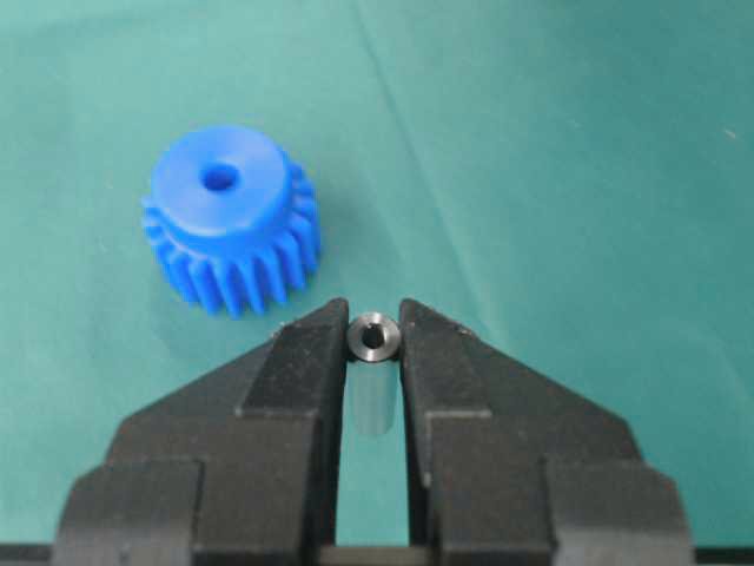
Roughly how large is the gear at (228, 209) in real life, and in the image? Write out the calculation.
True size ≈ 6.8 cm
Edges: (190, 133), (272, 297)
Apparent size = sqrt((272 - 190)^2 + (297 - 133)^2) = 183 px
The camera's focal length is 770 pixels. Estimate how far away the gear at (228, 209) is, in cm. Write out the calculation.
Distance = focal length * true size / apparent size = 770 * 6.8 / 183 = 28.6 cm
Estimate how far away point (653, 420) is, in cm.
26.8
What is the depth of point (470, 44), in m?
0.366
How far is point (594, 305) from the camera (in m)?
0.292
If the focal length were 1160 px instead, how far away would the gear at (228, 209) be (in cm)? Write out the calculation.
Distance = focal length * true size / apparent size = 1160 * 6.8 / 183 = 43.1 cm
